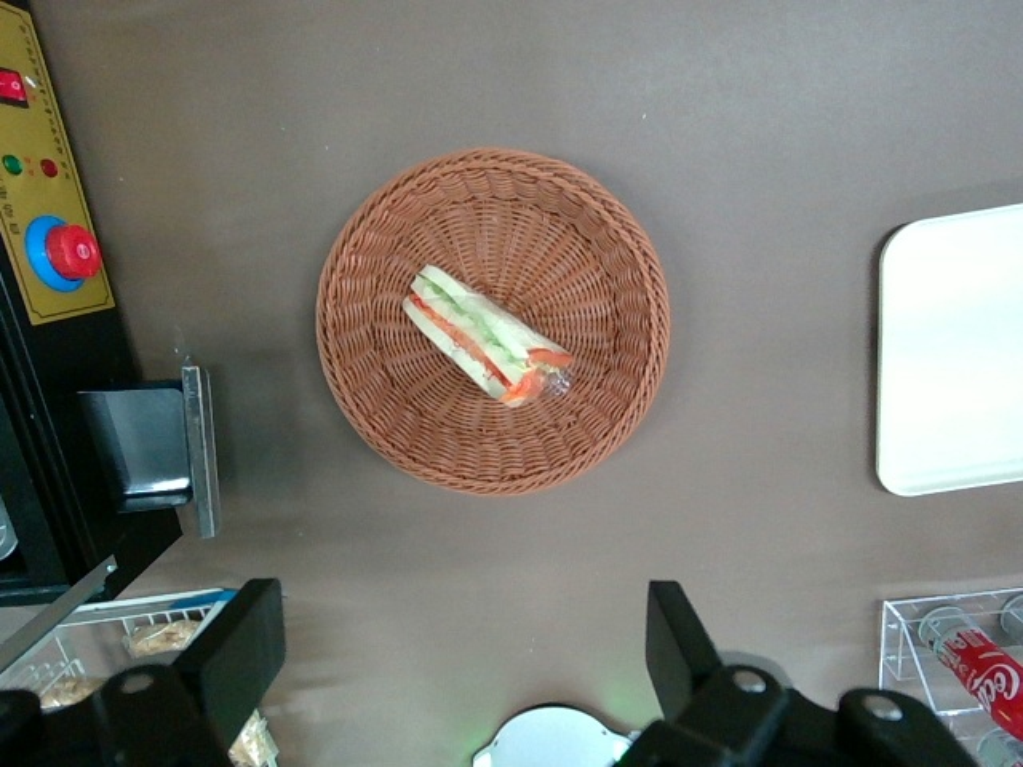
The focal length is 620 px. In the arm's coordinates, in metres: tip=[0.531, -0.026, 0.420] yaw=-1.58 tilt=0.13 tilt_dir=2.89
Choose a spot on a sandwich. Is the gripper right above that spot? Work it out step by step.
Sandwich: at (485, 339)
Spot straight below the gripper: (509, 343)
Offset right in the picture ≈ -0.018 m
Offset up in the picture ≈ 0.001 m
Picture right, in the arm's axes = (cos(yaw), sin(yaw)) = (cos(-1.58), sin(-1.58)) = (-0.009, -1.000)
Picture up, in the arm's axes = (-sin(yaw), cos(yaw)) = (1.000, -0.009)
Move = offset right * picture right + offset up * picture up = -0.018 * (-0.009, -1.000) + 0.001 * (1.000, -0.009) = (0.001, 0.018) m
Target = tip + move = (0.531, -0.026) + (0.001, 0.018) = (0.532, -0.008) m
Length of the move = sqrt(0.001^2 + 0.018^2) = 0.018 m
Lined up (within 0.02 m)? 0.018 < 0.02, so yes
